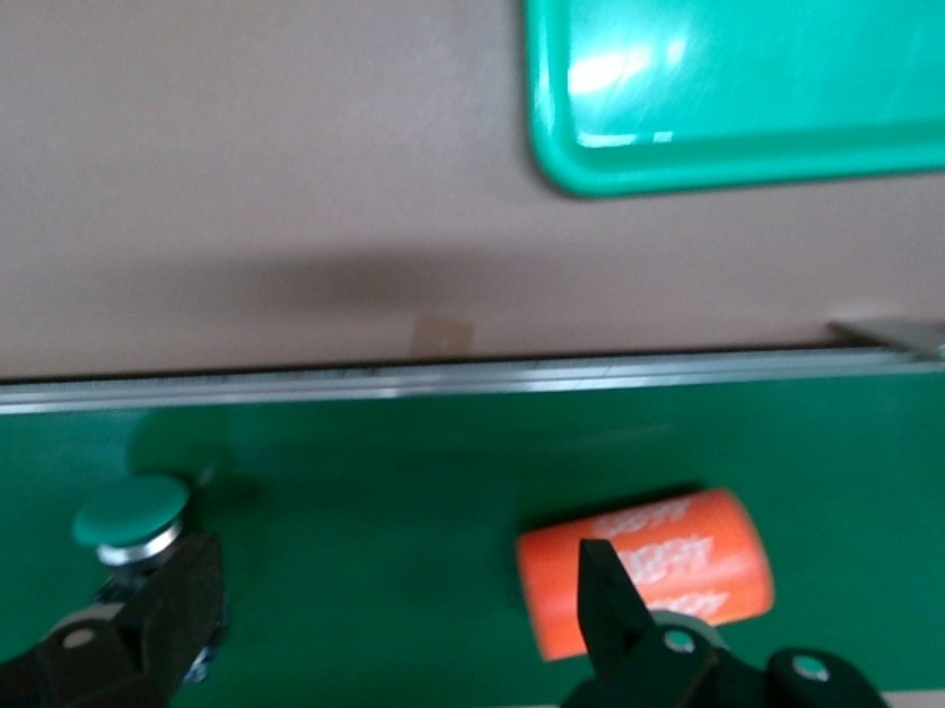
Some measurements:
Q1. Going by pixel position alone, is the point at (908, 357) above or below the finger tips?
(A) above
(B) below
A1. (A) above

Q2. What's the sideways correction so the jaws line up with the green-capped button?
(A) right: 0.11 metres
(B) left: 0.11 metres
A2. (B) left: 0.11 metres

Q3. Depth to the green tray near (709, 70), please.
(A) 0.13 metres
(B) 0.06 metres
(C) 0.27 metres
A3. (C) 0.27 metres

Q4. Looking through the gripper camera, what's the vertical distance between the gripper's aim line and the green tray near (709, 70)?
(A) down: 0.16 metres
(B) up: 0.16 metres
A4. (B) up: 0.16 metres

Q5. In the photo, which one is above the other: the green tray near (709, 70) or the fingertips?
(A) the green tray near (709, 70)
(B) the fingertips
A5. (A) the green tray near (709, 70)

